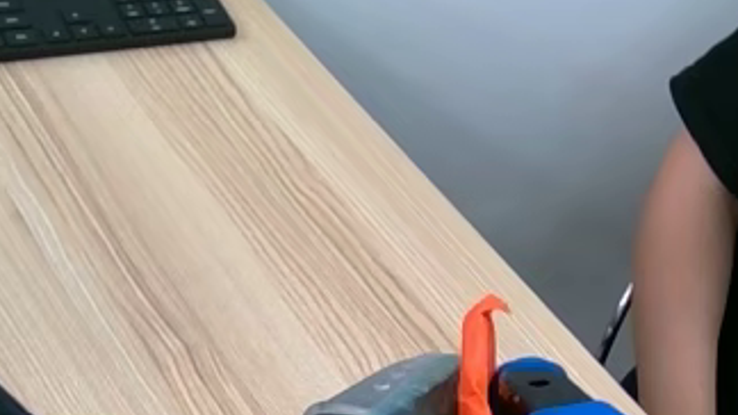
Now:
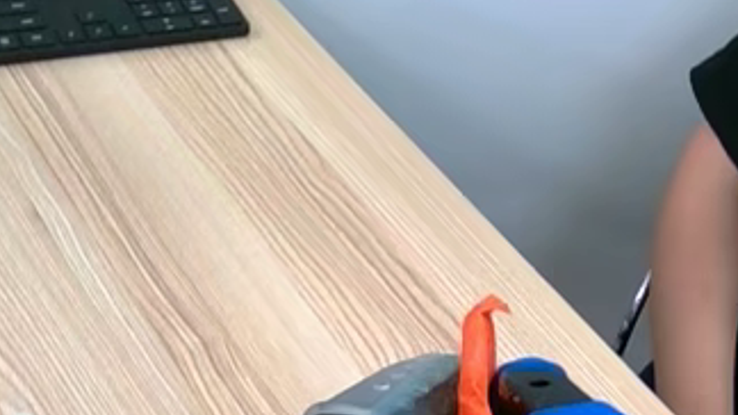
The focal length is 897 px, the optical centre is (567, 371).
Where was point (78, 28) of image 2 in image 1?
[63, 28]
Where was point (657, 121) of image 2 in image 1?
[639, 130]
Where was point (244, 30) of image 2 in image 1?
[231, 32]
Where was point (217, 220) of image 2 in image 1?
[201, 223]
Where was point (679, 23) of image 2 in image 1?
[665, 32]
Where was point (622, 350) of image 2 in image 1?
[605, 357]
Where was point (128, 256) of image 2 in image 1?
[111, 259]
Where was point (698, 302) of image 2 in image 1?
[679, 309]
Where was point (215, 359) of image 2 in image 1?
[197, 363]
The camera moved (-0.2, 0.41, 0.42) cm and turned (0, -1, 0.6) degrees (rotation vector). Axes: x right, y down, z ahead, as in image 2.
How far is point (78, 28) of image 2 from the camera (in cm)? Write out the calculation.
Same point in image 1: (63, 28)
Lens distortion: too large to triangulate
Estimated depth ≈ 63.7 cm
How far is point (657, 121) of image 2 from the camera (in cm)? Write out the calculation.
Same point in image 1: (639, 130)
Lens distortion: small
Corrected for the turn = (639, 130) rotated by (0, 1, -0.6) degrees = (652, 129)
Shift in y = 129 - 121 = 8 px, too small to triangulate
Estimated depth ≈ 89.9 cm
